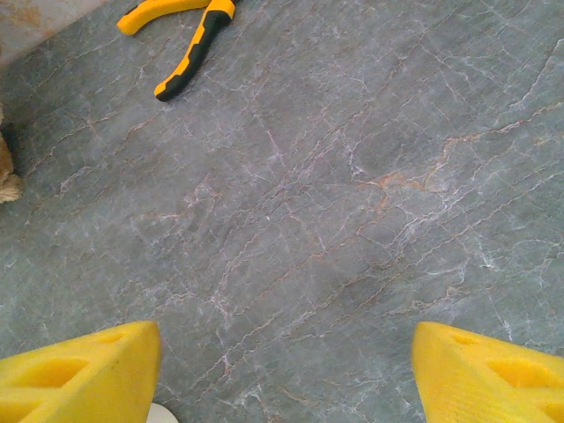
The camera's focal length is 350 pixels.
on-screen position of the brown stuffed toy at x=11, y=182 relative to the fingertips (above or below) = above
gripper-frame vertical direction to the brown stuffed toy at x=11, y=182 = down
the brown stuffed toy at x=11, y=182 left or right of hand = left
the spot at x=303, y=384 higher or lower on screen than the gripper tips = lower
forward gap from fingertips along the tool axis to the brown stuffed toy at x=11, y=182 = 23 centimetres
